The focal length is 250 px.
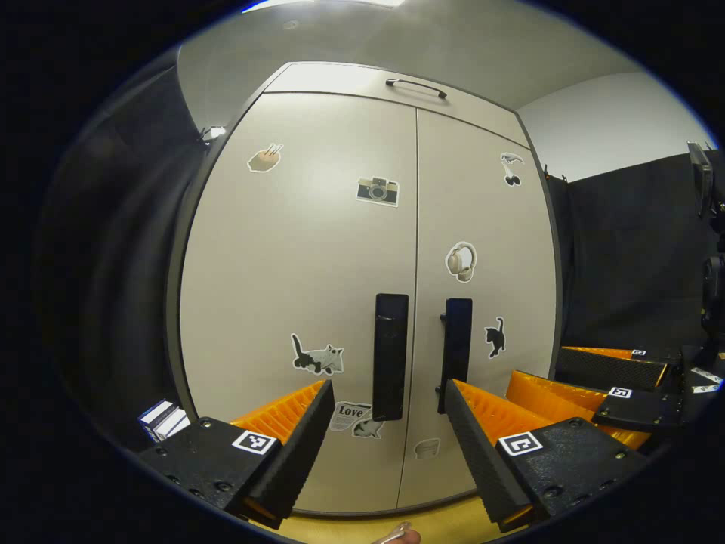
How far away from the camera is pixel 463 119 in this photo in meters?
0.320

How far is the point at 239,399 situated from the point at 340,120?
40.5 cm

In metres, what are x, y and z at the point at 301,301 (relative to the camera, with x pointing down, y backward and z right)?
(0.033, -0.230, -0.060)

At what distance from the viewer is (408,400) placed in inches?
9.04

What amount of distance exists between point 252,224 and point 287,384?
0.188 meters

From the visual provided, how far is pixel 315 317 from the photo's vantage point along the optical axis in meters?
0.230

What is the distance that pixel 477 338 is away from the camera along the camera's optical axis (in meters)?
0.256

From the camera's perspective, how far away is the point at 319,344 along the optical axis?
0.742 ft

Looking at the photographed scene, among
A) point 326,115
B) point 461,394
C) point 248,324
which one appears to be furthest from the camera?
point 326,115

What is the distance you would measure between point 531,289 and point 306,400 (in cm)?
32.3

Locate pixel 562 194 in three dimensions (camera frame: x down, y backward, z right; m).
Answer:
(-0.474, -0.874, 1.018)

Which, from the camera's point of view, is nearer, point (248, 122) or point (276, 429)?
point (276, 429)

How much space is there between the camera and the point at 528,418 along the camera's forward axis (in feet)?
0.238

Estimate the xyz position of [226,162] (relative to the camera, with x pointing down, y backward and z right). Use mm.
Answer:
(-149, -234, -171)

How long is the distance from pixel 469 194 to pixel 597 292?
3.306 ft

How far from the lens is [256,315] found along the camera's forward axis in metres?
0.220

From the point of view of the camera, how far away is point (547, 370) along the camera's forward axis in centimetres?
26.8

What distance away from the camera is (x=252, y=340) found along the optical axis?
21.5cm

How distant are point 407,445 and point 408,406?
0.069m

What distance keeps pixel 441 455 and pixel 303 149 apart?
0.484 m

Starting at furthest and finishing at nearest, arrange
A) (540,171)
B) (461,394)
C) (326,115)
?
1. (540,171)
2. (326,115)
3. (461,394)

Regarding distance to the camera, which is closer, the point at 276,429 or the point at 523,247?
the point at 276,429
